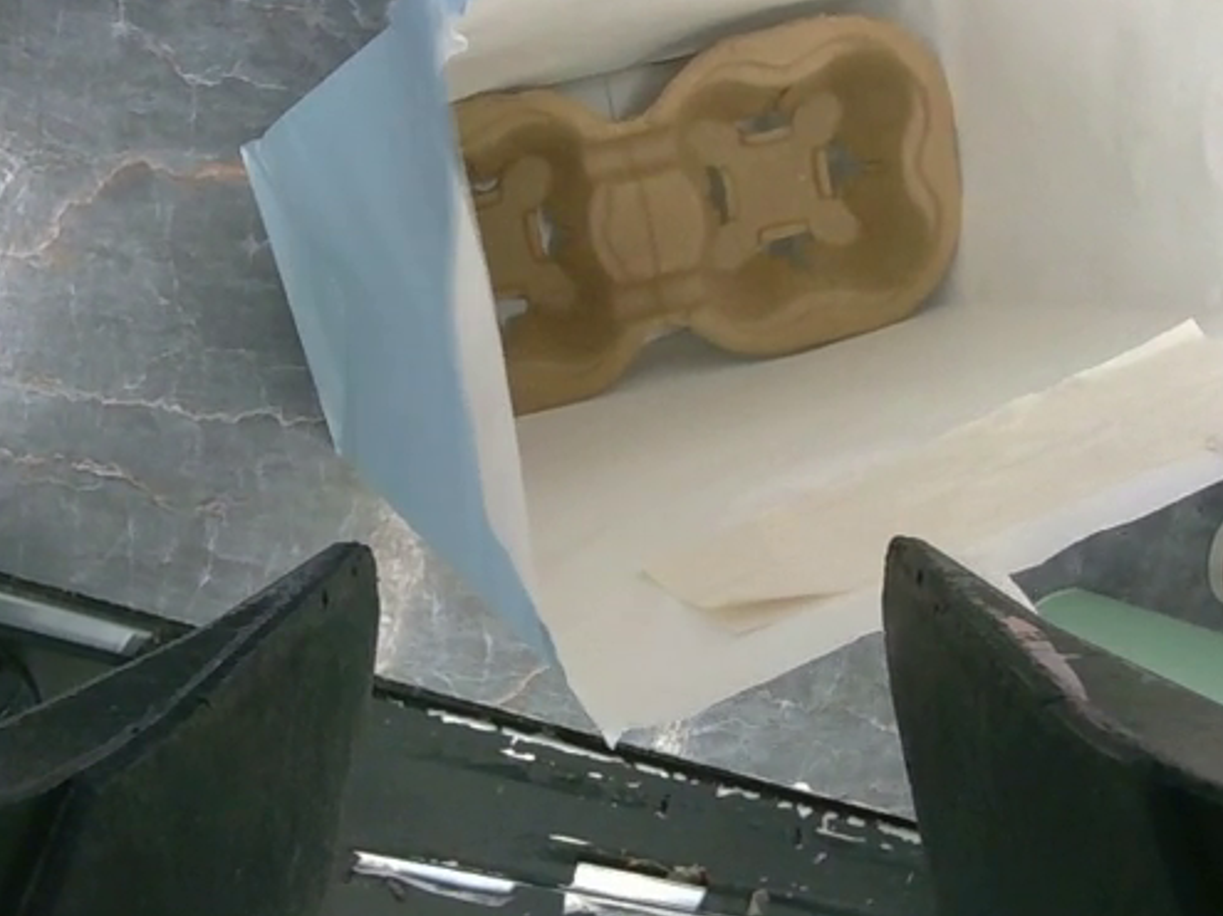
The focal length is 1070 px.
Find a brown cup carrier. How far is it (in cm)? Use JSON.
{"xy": [734, 216], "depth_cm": 39.0}
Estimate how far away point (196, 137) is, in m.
0.357
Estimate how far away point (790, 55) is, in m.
0.346
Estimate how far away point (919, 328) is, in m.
0.362
